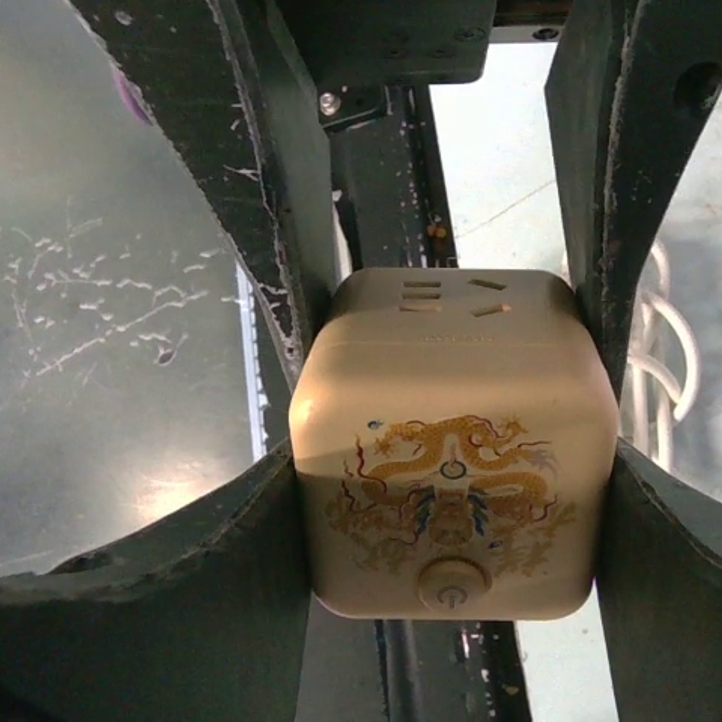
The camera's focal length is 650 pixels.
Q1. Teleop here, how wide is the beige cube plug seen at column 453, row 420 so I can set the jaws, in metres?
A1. 0.054 metres

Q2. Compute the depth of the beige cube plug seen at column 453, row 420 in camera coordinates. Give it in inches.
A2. 4.2 inches

